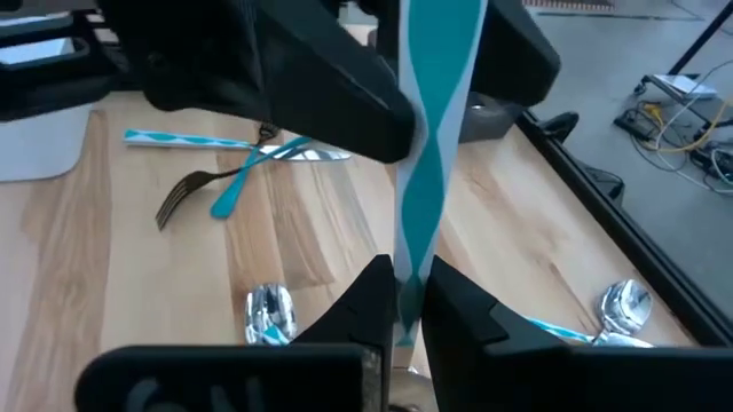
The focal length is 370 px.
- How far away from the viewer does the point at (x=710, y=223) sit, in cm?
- Close to 182.5 centimeters.
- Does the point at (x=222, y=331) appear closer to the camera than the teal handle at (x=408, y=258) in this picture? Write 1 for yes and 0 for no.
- 0
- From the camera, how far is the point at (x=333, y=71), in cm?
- Maybe 6.6 centimeters.
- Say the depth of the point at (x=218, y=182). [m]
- Roughly 0.363 meters from the viewpoint.
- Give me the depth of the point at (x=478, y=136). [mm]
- About 483 millimeters.
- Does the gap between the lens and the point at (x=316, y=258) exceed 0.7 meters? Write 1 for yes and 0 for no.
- 0
